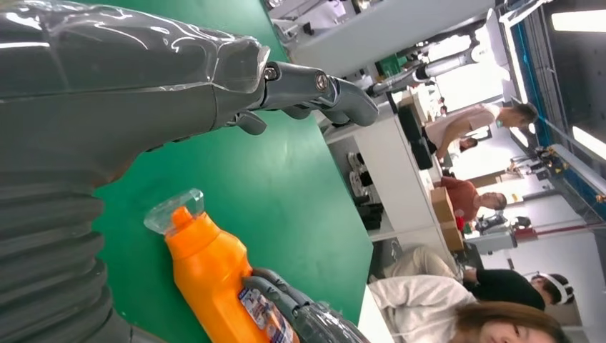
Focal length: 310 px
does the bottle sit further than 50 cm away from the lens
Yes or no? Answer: No
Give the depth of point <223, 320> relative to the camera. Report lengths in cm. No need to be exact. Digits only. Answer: 32
